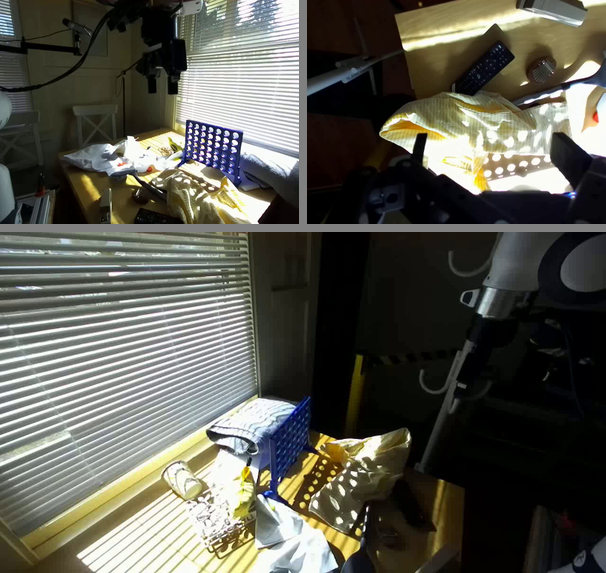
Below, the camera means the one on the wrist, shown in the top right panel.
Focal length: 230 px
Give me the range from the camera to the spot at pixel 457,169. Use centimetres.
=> 59.4 centimetres.
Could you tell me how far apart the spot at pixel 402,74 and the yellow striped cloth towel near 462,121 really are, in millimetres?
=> 916 millimetres.
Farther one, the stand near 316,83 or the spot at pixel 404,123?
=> The stand near 316,83.
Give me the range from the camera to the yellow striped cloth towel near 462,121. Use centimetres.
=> 55.1 centimetres.
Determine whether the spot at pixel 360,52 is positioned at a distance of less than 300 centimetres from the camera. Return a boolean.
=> True
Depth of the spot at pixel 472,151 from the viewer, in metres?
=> 0.590 metres.
